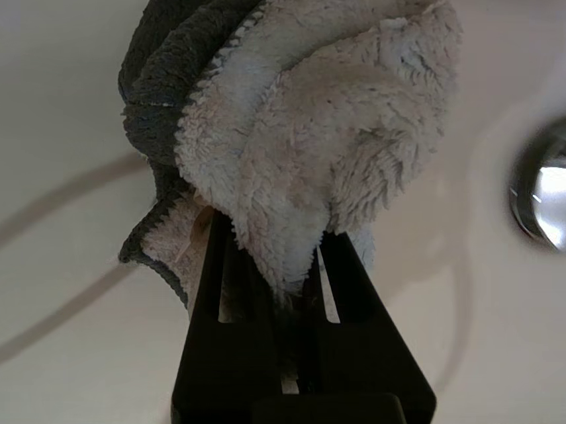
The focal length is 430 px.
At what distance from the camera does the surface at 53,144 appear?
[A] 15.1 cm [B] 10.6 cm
[A] 15.1 cm
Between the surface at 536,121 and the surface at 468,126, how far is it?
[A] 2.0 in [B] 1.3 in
[B] 1.3 in
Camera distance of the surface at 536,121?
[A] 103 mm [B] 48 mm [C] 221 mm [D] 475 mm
[C] 221 mm
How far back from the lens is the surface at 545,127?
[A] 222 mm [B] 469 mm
[A] 222 mm
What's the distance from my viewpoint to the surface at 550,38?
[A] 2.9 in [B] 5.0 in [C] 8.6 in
[C] 8.6 in
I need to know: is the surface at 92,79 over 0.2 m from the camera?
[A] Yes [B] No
[B] No
